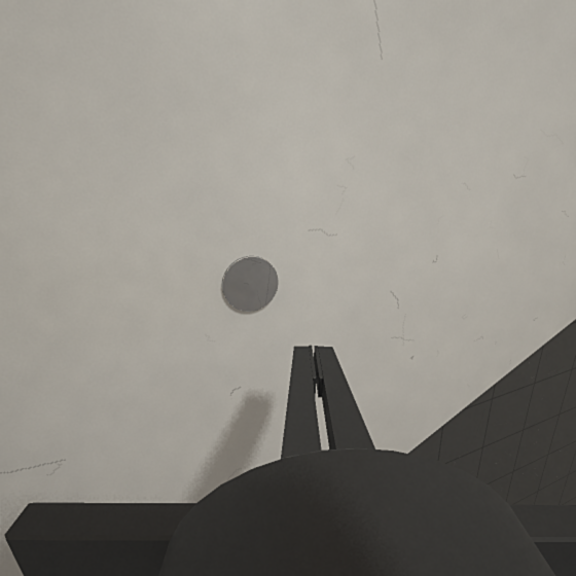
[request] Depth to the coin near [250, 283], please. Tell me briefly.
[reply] The z-distance from the camera to the coin near [250, 283] is 13.7 centimeters.
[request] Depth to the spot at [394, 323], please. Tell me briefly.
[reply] The z-distance from the camera to the spot at [394, 323] is 17.6 centimeters.
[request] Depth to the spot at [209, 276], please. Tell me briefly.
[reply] The z-distance from the camera to the spot at [209, 276] is 13.1 centimeters.
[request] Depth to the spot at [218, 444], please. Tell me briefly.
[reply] The z-distance from the camera to the spot at [218, 444] is 15.7 centimeters.
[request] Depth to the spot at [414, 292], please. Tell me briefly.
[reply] The z-distance from the camera to the spot at [414, 292] is 17.5 centimeters.
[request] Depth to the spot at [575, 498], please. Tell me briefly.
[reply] The z-distance from the camera to the spot at [575, 498] is 34.8 centimeters.
